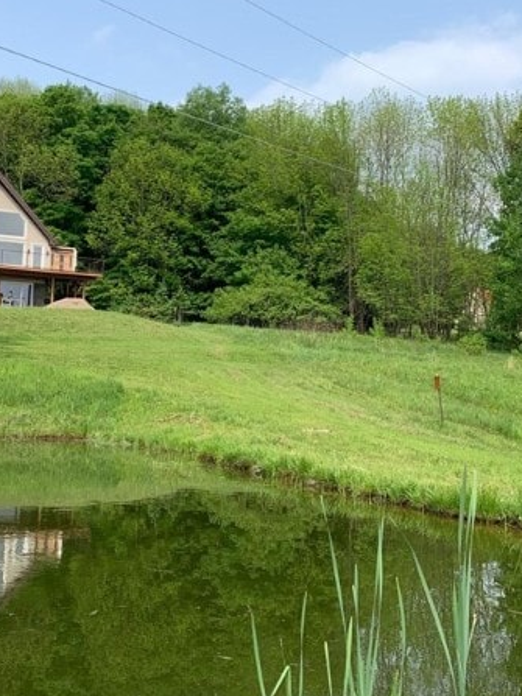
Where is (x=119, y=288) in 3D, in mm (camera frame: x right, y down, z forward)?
(-7583, -3164, 44525)

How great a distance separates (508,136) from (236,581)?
37900 mm

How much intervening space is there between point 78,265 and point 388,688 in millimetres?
44772

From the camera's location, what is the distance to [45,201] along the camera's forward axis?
49.2 meters

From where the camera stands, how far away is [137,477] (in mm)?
10510

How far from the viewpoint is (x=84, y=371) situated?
1696 centimetres

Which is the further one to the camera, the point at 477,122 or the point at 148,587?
the point at 477,122

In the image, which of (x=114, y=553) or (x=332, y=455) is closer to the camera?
(x=114, y=553)

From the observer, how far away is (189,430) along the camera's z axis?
13.3 meters

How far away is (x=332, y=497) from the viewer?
9.78 m

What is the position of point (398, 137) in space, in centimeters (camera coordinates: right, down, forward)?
(703, -1080, 4302)

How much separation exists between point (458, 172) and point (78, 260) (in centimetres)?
2171

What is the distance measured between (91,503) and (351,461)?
357 cm

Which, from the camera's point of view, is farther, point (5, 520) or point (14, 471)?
point (14, 471)

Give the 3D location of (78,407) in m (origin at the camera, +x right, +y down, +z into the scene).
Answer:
(-3.14, 1.01, 14.45)

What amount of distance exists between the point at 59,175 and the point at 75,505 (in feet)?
141

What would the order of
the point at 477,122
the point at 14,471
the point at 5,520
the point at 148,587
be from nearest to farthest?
the point at 148,587 < the point at 5,520 < the point at 14,471 < the point at 477,122

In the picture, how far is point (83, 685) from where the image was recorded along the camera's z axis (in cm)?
416

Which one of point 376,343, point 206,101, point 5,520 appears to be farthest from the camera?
point 206,101

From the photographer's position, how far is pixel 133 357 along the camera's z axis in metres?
20.2

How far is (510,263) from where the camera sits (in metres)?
34.8

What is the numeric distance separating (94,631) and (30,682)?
0.81m

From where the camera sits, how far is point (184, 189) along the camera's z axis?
4636 centimetres
